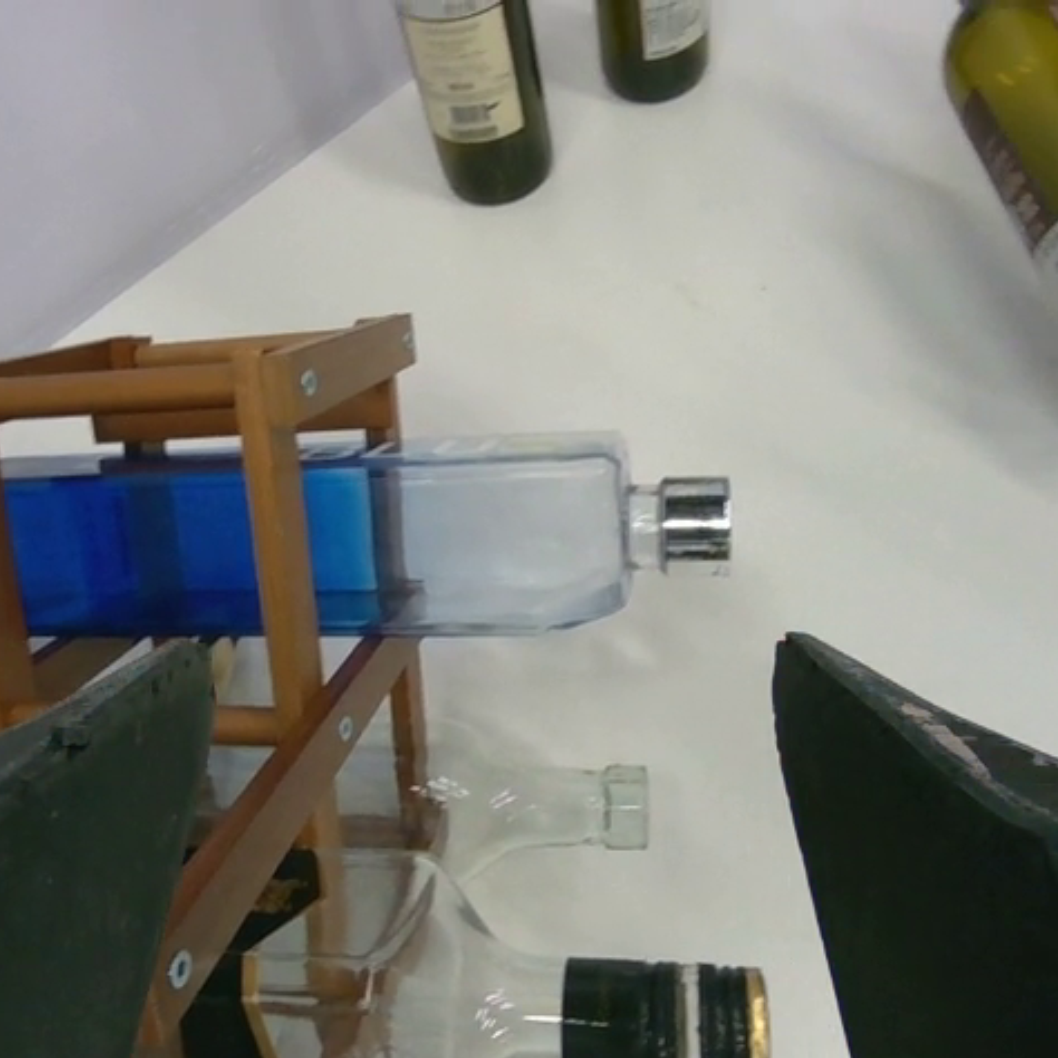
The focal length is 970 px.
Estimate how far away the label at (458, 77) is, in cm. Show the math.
Actual size ≈ 5.6 cm
Opposite edges: (421, 84), (513, 68)
Size in pixels = √((513 − 421)² + (84 − 68)²) = 93 px
Distance = focal length × actual size / size in pixels = 970 × 5.6 / 93 = 58.4 cm
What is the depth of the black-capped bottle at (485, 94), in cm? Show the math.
Actual size ≈ 7.1 cm
Opposite edges: (425, 107), (541, 83)
Size in pixels = √((541 − 425)² + (107 − 83)²) = 118 px
Distance = focal length × actual size / size in pixels = 970 × 7.1 / 118 = 58.4 cm
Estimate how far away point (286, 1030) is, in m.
0.244
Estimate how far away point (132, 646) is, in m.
0.365
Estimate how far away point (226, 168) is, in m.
0.677
